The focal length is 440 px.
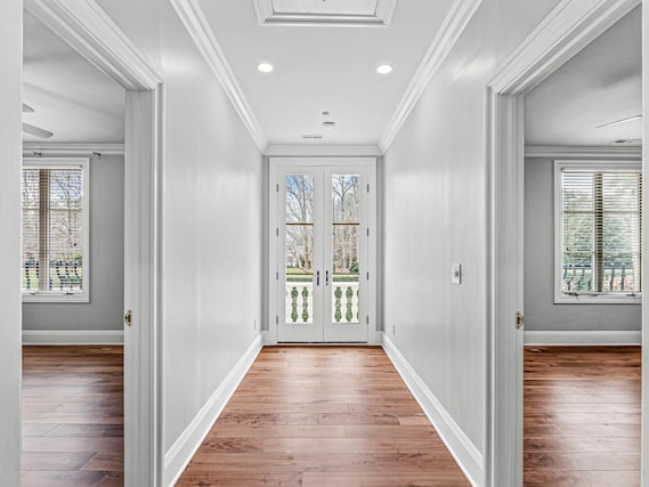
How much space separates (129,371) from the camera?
80.4 inches

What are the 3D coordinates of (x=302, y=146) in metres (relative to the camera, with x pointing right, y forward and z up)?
(-0.29, 5.87, 1.29)

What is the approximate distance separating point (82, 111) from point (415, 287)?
12.6 feet

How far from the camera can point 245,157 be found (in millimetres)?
4601

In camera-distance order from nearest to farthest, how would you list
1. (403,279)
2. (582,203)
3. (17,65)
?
(17,65)
(403,279)
(582,203)

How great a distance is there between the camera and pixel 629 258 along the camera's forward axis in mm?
5835

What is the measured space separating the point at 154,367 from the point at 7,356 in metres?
1.04

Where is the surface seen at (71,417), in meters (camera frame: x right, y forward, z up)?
(-1.87, 3.27, -1.29)

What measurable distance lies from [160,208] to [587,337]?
5.91 metres

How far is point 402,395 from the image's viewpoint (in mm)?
3812

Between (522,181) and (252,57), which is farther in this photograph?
(252,57)

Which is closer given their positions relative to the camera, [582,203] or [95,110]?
[95,110]

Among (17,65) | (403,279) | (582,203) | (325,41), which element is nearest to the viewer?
(17,65)

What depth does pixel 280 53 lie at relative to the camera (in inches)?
123

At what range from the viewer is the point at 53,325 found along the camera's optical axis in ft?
19.5

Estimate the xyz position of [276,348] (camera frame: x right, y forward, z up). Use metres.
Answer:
(-0.62, 5.69, -1.35)

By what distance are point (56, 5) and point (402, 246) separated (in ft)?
11.8

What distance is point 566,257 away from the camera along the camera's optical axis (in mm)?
5865

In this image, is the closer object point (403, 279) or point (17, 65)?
point (17, 65)

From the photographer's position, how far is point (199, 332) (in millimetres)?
2796

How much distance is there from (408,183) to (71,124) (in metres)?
3.94

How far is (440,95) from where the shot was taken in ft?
9.81

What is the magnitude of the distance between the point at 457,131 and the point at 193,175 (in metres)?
1.60
